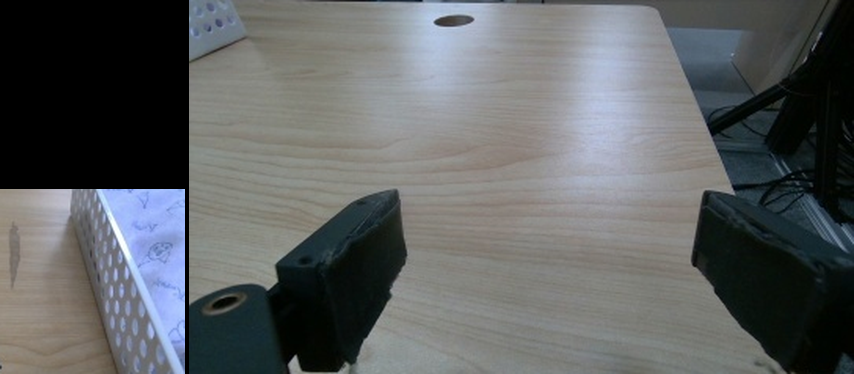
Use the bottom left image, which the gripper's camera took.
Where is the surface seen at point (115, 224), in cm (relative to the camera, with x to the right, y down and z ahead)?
(1.5, -3.6, 21.1)

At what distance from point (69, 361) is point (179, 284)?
0.302ft

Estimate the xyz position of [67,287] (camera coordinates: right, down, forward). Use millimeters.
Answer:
(-20, 5, 281)

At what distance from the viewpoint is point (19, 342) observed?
0.762 ft

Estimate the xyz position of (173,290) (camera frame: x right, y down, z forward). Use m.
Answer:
(0.055, 0.006, 0.220)

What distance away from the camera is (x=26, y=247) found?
30.9cm

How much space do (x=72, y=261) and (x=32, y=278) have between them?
0.044 metres

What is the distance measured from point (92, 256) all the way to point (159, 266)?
6.1 centimetres

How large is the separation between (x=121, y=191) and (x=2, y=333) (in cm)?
17.7

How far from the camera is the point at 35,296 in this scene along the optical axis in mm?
267

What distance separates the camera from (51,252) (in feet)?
1.021

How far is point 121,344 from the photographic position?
21.4 centimetres

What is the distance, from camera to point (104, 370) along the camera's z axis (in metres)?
0.227

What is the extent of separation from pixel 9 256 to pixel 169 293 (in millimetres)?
147

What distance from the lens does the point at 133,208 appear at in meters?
0.289

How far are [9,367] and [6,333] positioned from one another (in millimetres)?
27

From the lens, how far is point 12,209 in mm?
351

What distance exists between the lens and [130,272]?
0.607ft
